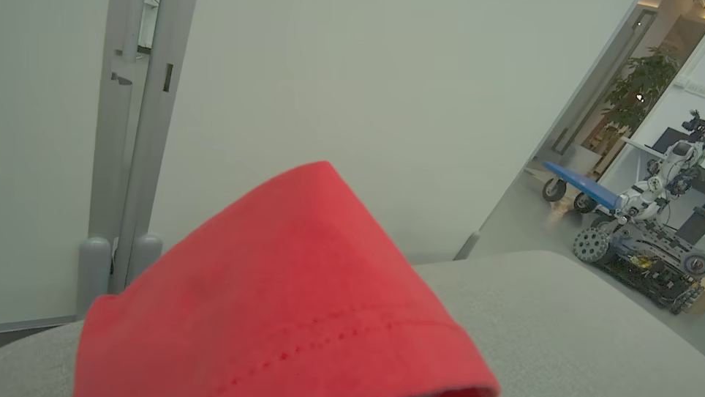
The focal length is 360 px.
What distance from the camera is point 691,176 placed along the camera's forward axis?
1.703 meters

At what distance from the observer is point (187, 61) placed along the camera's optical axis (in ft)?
1.308

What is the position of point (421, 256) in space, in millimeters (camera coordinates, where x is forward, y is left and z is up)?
(993, -188, -159)

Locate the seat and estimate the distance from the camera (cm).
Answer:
[580,365], 43.5 cm

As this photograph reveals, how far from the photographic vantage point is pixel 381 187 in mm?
719

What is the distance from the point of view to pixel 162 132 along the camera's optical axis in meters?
0.429

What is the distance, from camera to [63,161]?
0.379 m

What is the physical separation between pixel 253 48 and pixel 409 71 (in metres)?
0.263

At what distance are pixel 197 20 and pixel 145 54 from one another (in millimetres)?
69

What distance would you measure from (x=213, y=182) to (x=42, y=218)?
216 mm

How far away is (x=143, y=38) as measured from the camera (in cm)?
36.4

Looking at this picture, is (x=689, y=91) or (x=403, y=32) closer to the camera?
(x=403, y=32)

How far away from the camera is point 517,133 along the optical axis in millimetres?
873

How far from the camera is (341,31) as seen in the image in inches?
18.80

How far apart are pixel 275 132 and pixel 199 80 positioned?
13.3 centimetres

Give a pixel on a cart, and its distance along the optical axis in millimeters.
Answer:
(654, 232), 1777 millimeters

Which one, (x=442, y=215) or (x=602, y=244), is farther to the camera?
(x=602, y=244)

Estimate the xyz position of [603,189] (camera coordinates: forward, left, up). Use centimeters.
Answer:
(244.8, -163.3, 6.0)
